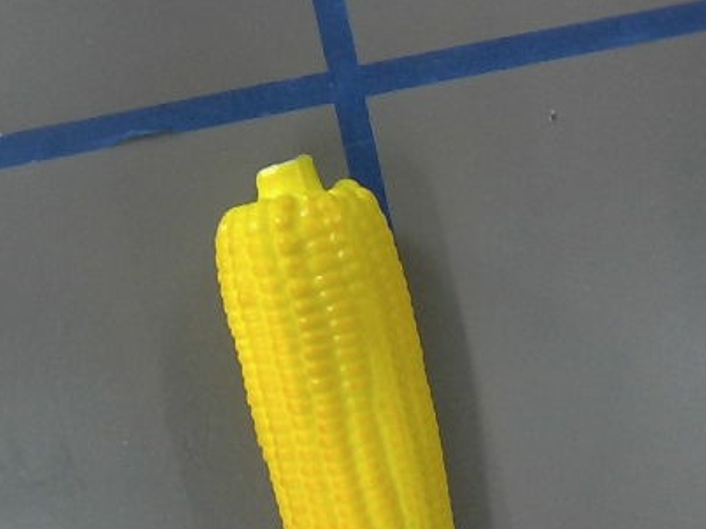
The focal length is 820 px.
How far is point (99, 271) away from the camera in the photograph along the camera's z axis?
9.45 inches

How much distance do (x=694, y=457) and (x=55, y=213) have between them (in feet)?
0.69

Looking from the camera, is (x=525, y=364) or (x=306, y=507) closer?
(x=306, y=507)

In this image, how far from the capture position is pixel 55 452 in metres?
0.24

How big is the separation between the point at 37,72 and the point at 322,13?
8.5 cm

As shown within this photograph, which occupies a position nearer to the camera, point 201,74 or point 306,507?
point 306,507

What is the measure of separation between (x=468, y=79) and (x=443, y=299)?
0.07m

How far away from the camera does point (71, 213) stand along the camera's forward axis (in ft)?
0.78

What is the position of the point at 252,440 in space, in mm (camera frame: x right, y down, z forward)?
(-31, 54, 245)

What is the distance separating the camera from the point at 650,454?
0.26 m

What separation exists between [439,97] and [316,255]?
0.251 ft

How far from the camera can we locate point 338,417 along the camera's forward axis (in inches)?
8.09

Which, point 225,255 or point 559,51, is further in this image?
point 559,51

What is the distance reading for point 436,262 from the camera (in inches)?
9.87

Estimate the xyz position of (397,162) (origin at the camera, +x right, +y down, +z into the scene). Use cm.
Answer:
(1.3, -3.1, 24.9)

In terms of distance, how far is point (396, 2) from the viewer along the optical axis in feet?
0.81

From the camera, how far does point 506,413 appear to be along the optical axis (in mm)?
253

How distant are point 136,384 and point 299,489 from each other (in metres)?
0.06

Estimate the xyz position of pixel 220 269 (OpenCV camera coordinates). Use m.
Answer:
(-0.035, 0.001, 0.213)

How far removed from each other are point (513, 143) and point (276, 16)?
81 mm

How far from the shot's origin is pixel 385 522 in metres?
0.21
